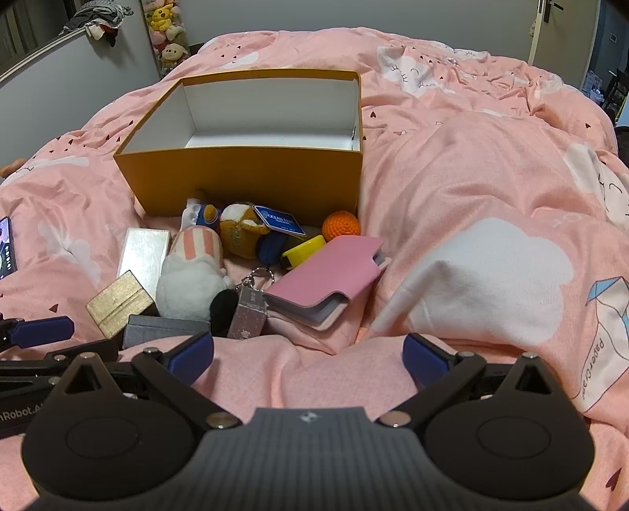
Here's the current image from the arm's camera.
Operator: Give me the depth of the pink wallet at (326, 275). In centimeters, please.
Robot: Approximately 26.5 centimeters.
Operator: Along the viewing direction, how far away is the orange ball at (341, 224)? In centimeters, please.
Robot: Approximately 32.8 centimeters.
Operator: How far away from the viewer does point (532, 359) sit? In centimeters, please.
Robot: Approximately 7.0 centimeters.
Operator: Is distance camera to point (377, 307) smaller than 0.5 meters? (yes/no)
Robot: Yes.
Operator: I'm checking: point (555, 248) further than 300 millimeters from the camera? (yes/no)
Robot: No.
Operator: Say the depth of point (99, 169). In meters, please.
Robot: Approximately 0.424 meters.
